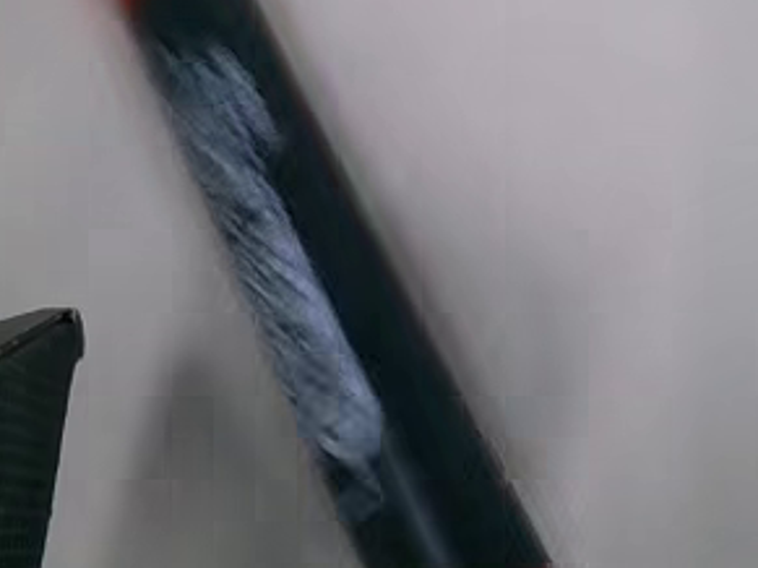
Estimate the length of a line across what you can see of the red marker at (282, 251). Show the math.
Actual span ≈ 1.7 cm
Opposite edges: (234, 276), (362, 212)
Apparent span = sqrt((362 - 234)^2 + (276 - 212)^2) = 143 px
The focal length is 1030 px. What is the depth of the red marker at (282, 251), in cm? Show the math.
Distance from the camera = focal length * actual span / apparent span = 1030 * 1.7 / 143 = 12.2 cm
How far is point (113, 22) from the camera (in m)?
0.149
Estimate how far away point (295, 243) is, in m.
0.121
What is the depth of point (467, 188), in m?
0.142
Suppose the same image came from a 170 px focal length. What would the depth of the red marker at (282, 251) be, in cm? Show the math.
Distance from the camera = focal length * actual span / apparent span = 170 * 1.7 / 143 = 2.0 cm
